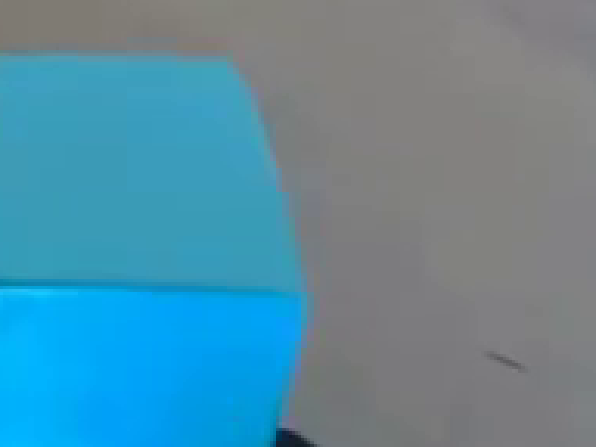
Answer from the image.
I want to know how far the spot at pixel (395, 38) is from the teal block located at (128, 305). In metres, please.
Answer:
0.061 m
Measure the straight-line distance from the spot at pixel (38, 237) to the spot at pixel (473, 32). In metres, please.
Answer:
0.068 m
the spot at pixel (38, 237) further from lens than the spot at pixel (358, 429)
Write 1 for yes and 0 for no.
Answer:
0
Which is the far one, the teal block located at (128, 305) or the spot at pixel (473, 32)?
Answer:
the spot at pixel (473, 32)
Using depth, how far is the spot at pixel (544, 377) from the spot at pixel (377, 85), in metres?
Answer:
0.040 m
